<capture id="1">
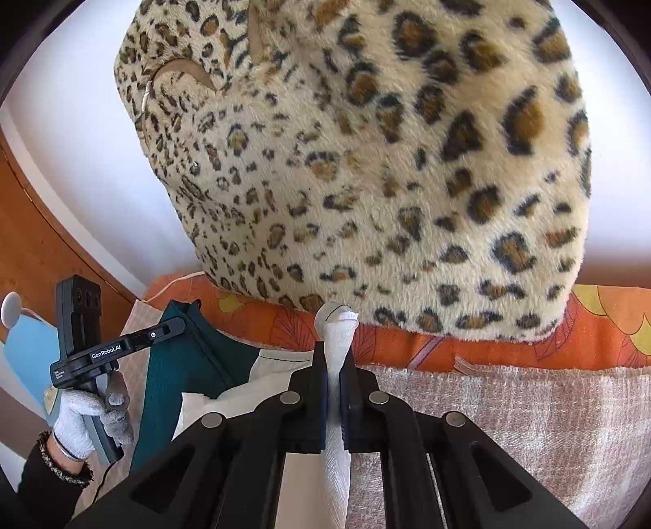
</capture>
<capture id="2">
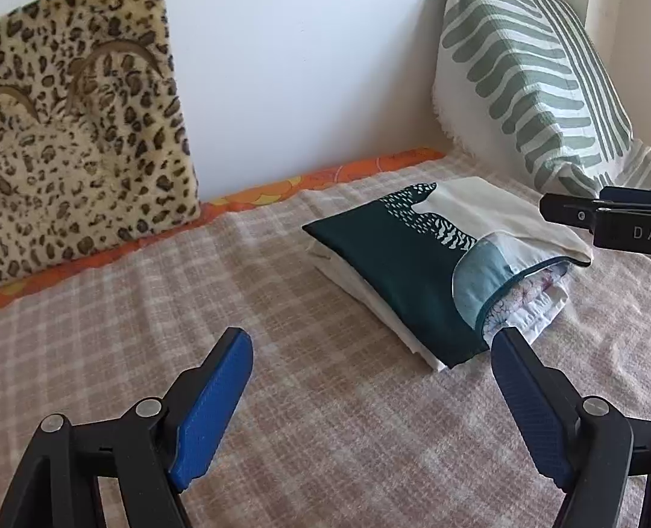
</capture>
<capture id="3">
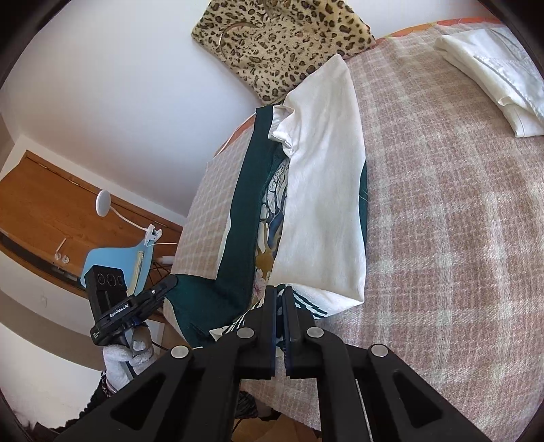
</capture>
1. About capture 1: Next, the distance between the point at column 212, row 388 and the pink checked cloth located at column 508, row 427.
About 230 mm apart.
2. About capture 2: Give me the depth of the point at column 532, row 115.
Around 566 mm.
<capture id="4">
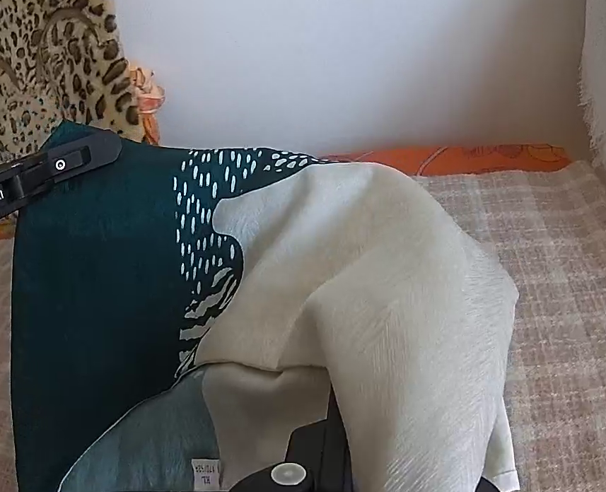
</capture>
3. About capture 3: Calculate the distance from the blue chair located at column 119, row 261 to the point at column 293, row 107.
Looks like 1208 mm.
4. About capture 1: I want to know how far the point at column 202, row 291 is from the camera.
Maybe 329 mm.
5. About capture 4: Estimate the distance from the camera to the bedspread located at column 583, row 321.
241 mm, roughly.
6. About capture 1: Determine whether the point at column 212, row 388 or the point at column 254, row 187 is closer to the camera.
The point at column 254, row 187 is nearer the lens.
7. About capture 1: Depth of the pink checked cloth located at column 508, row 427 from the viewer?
The camera is 91 mm from the pink checked cloth located at column 508, row 427.
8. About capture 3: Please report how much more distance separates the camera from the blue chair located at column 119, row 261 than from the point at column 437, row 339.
The blue chair located at column 119, row 261 is 883 mm farther back.
